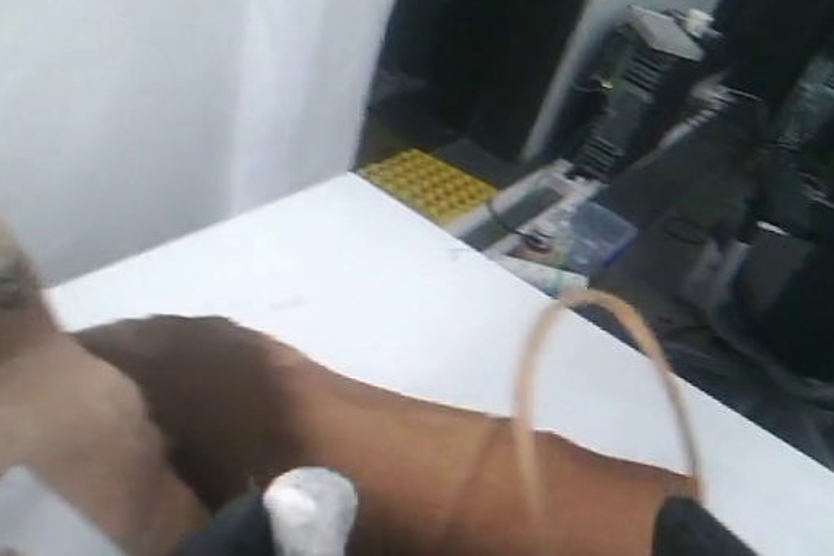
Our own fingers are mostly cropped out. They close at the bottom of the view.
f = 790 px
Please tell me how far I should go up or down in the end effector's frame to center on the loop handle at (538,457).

down 4.9 cm

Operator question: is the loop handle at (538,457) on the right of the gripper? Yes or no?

yes

